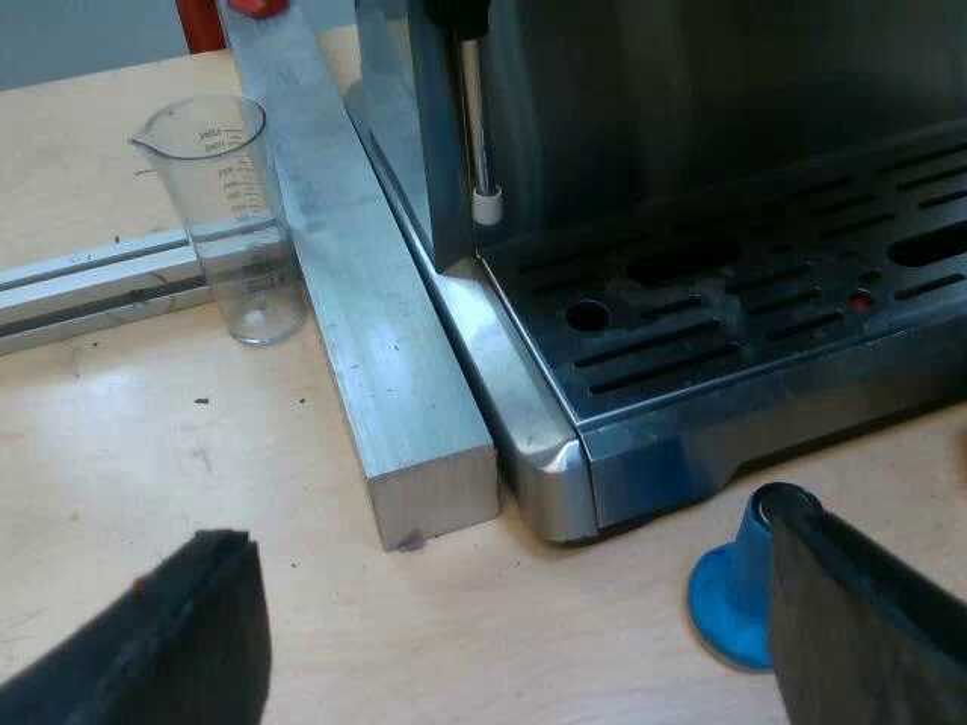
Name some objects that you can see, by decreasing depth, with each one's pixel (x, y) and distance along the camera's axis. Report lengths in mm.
1. silver espresso machine: [665, 249]; 418 mm
2. clear plastic measuring cup: [212, 157]; 380 mm
3. blue metal tamper: [729, 586]; 339 mm

